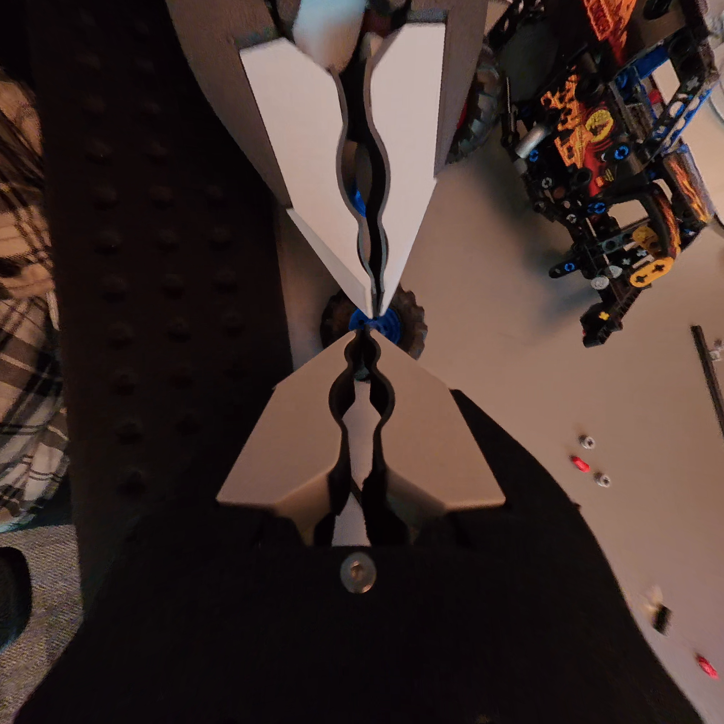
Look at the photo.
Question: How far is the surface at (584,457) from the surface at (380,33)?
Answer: 0.242 metres.

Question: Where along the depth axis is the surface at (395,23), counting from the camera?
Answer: 0.096 metres.

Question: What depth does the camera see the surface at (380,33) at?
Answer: 0.102 metres.

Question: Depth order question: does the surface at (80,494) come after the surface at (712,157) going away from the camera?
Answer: No.

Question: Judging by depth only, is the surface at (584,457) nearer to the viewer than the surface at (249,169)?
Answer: No.

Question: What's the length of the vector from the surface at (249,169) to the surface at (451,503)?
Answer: 0.178 metres.

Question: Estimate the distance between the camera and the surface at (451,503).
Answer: 0.064 metres.

